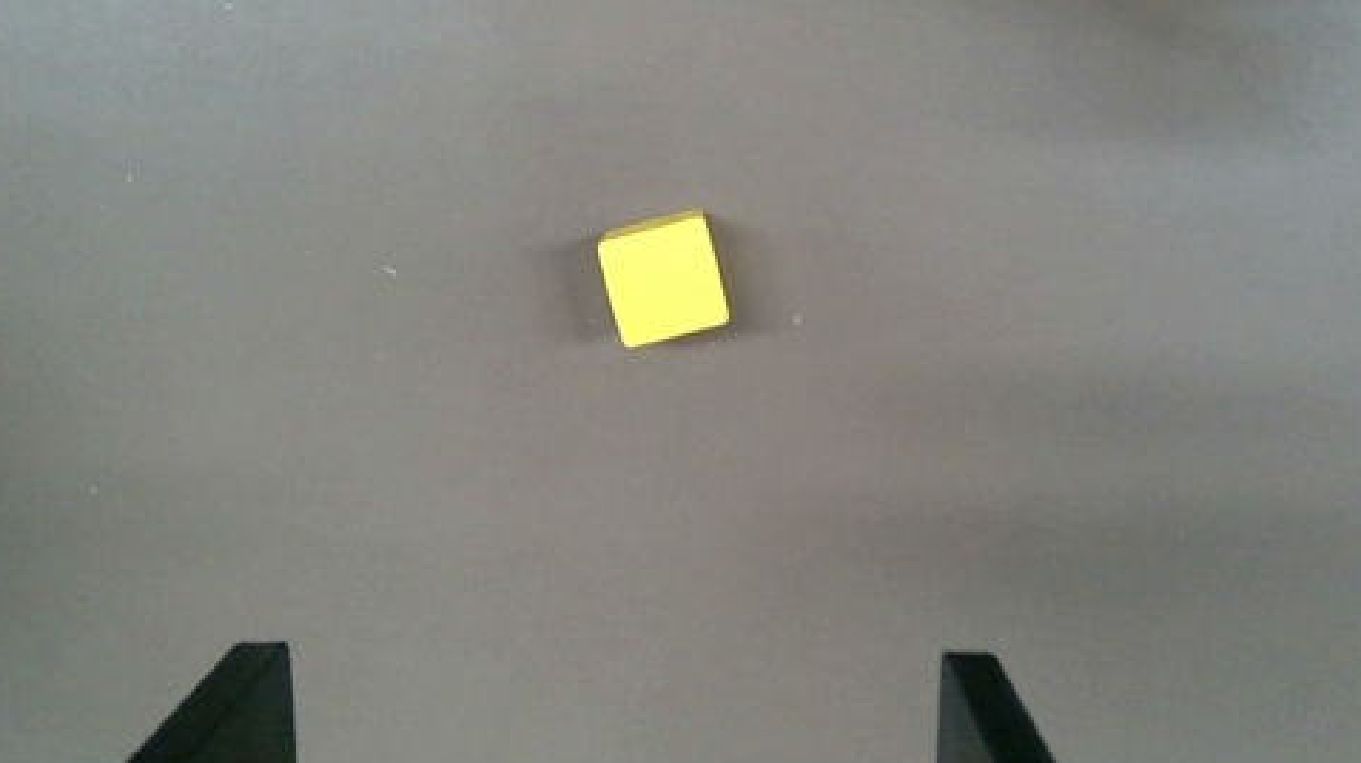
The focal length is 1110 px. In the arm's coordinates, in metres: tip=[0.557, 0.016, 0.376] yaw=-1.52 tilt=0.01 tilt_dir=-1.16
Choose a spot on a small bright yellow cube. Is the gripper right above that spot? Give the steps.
Small bright yellow cube: pixel (664, 280)
Going straight down, the gripper lands at: (661, 330)
Offset right in the image ≈ 0.002 m
Offset up in the image ≈ 0.023 m
Image right, in the arm's axes = (cos(yaw), sin(yaw)) = (cos(-1.52), sin(-1.52)) = (0.051, -0.999)
Image up, in the arm's axes = (-sin(yaw), cos(yaw)) = (0.999, 0.051)
Move = offset right × image right + offset up × image up = 0.002 × (0.051, -0.999) + 0.023 × (0.999, 0.051) = (0.023, -0.001) m
Goal = tip + move = (0.557, 0.016) + (0.023, -0.001) = (0.580, 0.015) m
Distance to move = √(0.023² + (-0.001)²) = 0.023 m
Lined up (within 0.02 m)? 0.023 ≥ 0.02, so no
